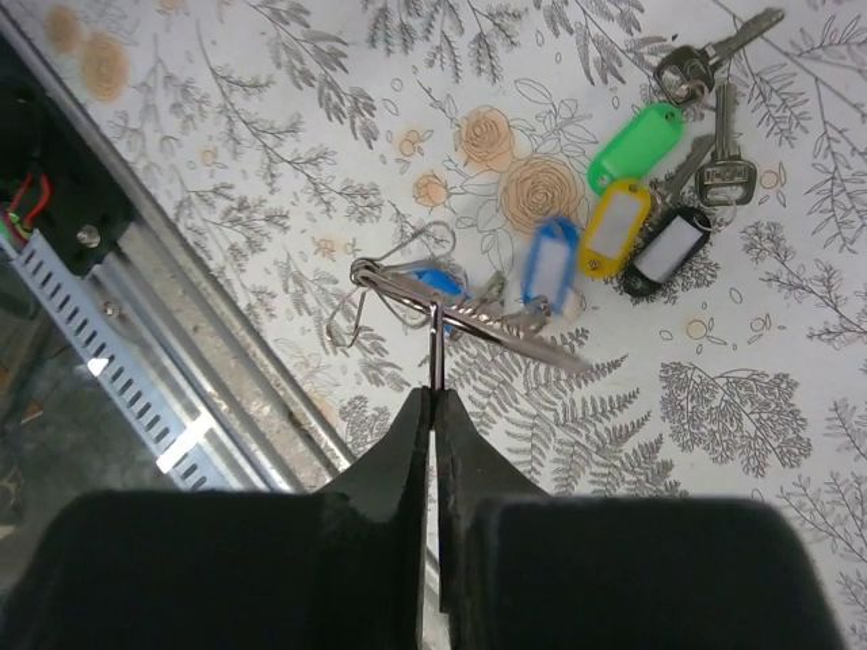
estimated width of the yellow-tagged key located at (x=625, y=206): 0.022 m
the yellow-tagged key located at (x=625, y=206) maximum length: 0.049 m
camera-to-green tag located at (x=654, y=132) distance: 0.239 m
the green tag located at (x=654, y=132) real width: 0.022 m
